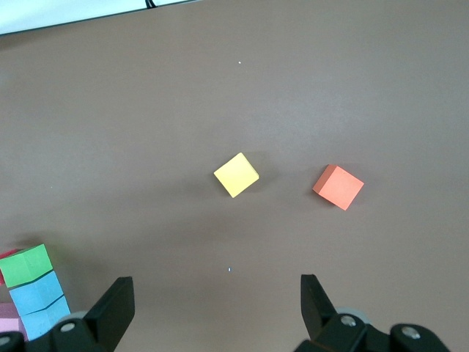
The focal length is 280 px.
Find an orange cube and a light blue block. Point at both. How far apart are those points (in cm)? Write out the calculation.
Orange cube: pixel (335, 185), depth ≈ 52.5 cm
Light blue block: pixel (31, 297), depth ≈ 58.3 cm
Offset across the image ≈ 65.2 cm
Depth offset = 58.3 − 52.5 = 5.8 cm
Total distance = √(offset across the image² + depth offset²) = √(65.2² + 5.8²) = 65.5 cm
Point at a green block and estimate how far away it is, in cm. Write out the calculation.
Location: (28, 264)
Edges: (20, 251), (31, 281)
Size in the image = √((31 − 20)² + (281 − 251)²) = 32 px
Physical size ≈ 6.5 cm
Depth = focal length × physical size ÷ size in the image = 280 × 6.5 ÷ 32 = 56.9 cm
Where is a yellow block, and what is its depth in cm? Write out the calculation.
Location: (237, 175)
Edges: (223, 185), (250, 165)
Size in the image = √((250 − 223)² + (185 − 165)²) = 34 px
Physical size ≈ 6.3 cm
Depth = focal length × physical size ÷ size in the image = 280 × 6.3 ÷ 34 = 51.9 cm
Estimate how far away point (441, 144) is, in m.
0.553
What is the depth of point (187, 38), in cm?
56.6
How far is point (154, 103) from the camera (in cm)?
58.4
